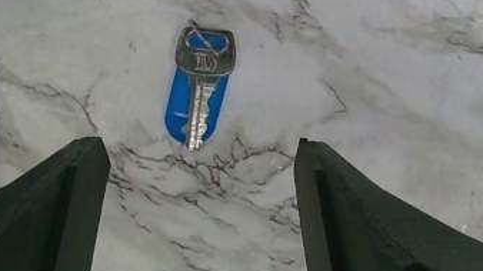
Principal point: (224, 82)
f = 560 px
What is the position of the blue-headed key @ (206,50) in metres, measured from the camera along the axes x right, y up, z backward? (-0.008, 0.013, -0.231)
